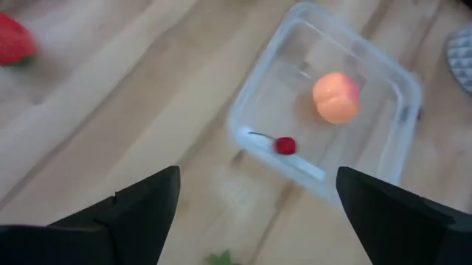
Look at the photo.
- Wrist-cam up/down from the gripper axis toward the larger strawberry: up
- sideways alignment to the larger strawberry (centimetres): left by 19.8
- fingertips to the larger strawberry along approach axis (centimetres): 11.9
